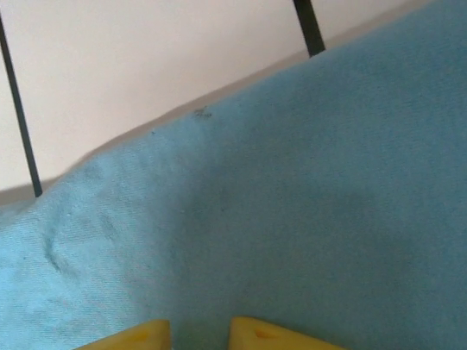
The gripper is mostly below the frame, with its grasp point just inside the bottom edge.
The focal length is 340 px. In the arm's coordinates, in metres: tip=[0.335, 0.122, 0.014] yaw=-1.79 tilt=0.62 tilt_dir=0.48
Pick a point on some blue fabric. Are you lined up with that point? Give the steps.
Blue fabric: pixel (306, 190)
Going straight down, the gripper lands at: (201, 336)
Offset right in the picture: about 0.028 m
Offset up in the picture: about 0.039 m
Picture right, in the arm's axes = (cos(yaw), sin(yaw)) = (cos(-1.79), sin(-1.79)) = (-0.217, -0.976)
Picture up, in the arm's axes = (-sin(yaw), cos(yaw)) = (0.976, -0.217)
Move = offset right * picture right + offset up * picture up = 0.028 * (-0.217, -0.976) + 0.039 * (0.976, -0.217) = (0.032, -0.036) m
Goal = tip + move = (0.335, 0.122) + (0.032, -0.036) = (0.367, 0.086) m
Length of the move = sqrt(0.032^2 + (-0.036)^2) = 0.048 m
Lined up (within 0.02 m)? 0.048 >= 0.02, so no
